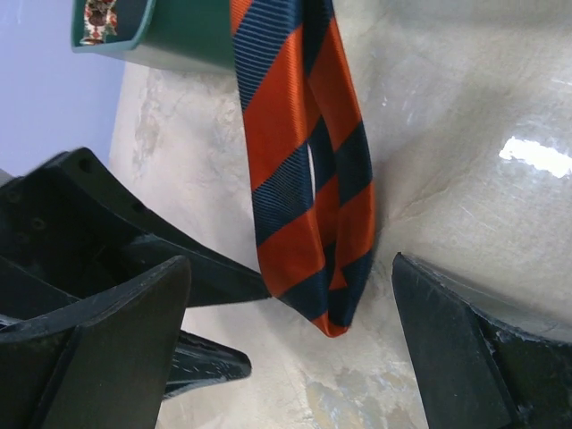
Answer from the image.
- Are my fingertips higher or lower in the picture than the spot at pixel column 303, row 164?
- Lower
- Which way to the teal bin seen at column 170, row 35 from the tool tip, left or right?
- Left
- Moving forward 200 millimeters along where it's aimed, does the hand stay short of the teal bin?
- Nope
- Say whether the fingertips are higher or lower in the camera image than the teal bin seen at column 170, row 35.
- Lower
